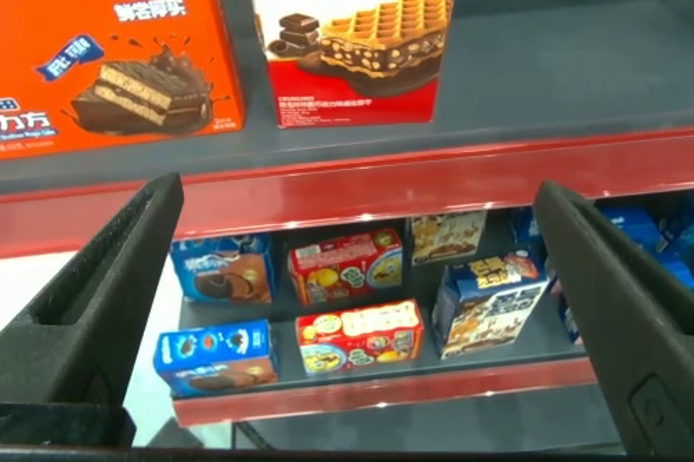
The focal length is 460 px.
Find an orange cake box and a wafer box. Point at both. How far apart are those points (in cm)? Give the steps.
Orange cake box: pixel (73, 76), depth ≈ 22.3 cm
Wafer box: pixel (355, 33), depth ≈ 21.6 cm
Offset across the image ≈ 13.8 cm
Depth offset = 22.3 - 21.6 = 0.7 cm
Total distance = sqrt(offset across the image^2 + depth offset^2) = sqrt(13.8^2 + 0.7^2) = 13.8 cm
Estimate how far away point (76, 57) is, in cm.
21.5
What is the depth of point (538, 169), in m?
0.258
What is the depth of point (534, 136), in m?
0.259
